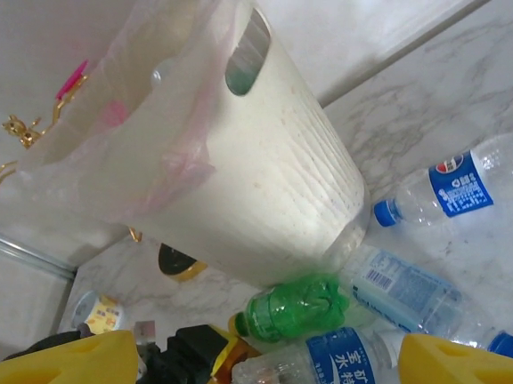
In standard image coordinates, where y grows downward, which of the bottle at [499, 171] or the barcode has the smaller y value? The bottle
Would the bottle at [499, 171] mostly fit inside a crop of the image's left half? No
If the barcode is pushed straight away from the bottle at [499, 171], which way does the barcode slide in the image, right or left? Left
